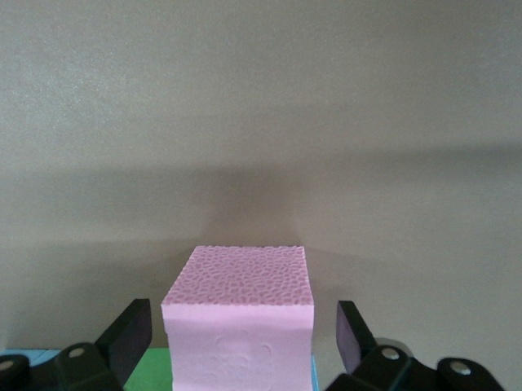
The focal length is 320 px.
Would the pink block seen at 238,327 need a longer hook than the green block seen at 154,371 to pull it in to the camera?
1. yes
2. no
2

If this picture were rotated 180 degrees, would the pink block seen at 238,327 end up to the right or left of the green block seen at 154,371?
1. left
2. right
1

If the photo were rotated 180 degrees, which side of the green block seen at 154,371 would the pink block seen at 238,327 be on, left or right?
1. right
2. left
2

